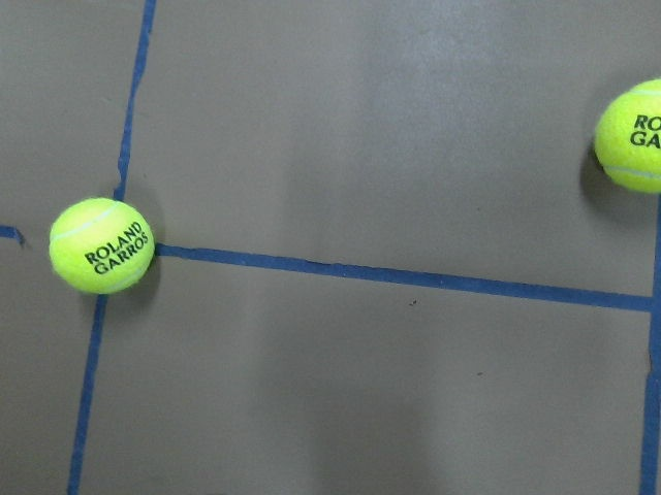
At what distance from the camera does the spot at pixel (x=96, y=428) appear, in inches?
14.6 in

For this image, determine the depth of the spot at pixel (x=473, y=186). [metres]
0.341 m

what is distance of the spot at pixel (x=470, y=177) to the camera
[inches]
13.5 in

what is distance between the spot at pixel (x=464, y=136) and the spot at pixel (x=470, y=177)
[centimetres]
3.1 cm

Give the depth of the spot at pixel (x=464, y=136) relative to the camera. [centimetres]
34.6 cm

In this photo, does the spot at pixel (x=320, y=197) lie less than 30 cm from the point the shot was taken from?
Nope

